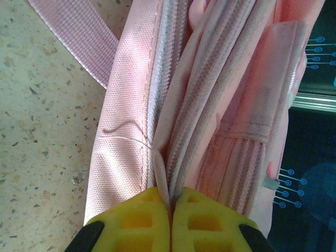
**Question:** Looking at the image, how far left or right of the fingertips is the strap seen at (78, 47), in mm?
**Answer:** 46 left

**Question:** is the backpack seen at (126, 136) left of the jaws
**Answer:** Yes

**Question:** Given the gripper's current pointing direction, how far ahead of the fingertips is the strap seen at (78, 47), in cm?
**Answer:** 3.9

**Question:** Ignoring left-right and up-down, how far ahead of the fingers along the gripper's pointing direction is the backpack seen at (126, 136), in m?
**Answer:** 0.014

